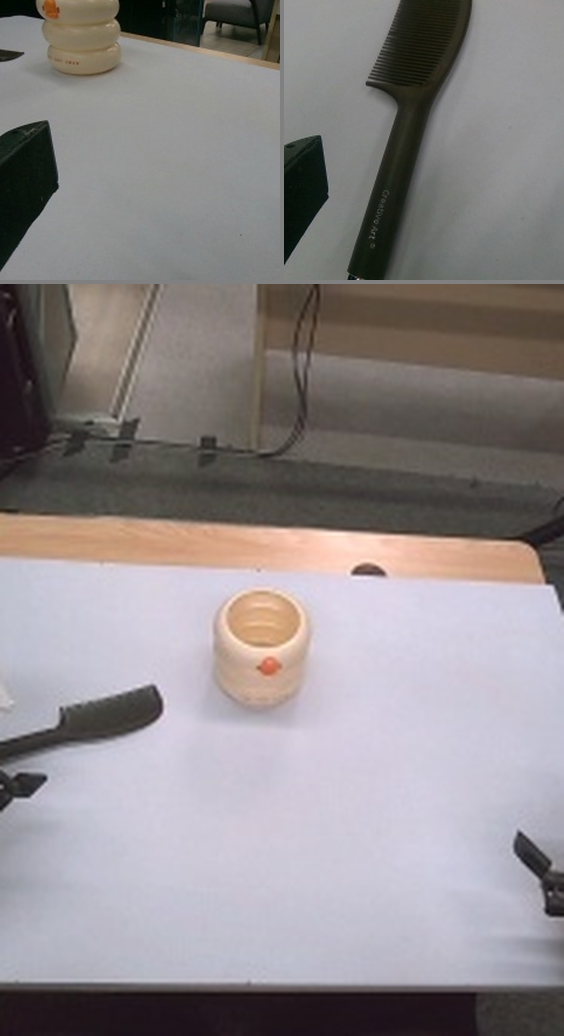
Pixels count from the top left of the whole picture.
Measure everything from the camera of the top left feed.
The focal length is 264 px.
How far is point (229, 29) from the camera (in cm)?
386.6
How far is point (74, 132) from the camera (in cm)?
24.4
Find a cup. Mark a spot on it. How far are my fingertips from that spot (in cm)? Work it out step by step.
Where the fingertips would meet: at (187, 149), depth ≈ 11.2 cm
Cup: at (80, 31), depth ≈ 32.4 cm
Ahead = object depth - fingertip depth = 32.4 - 11.2 = 21.2 cm
Right of the fingertips ≈ -11.5 cm
Down from the fingertips ≈ -13.4 cm
Distance = sqrt(ahead^2 + right^2 + down^2) = sqrt(21.2^2 + (-11.5)^2 + (-13.4)^2) = 27.6 cm
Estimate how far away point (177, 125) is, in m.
0.262
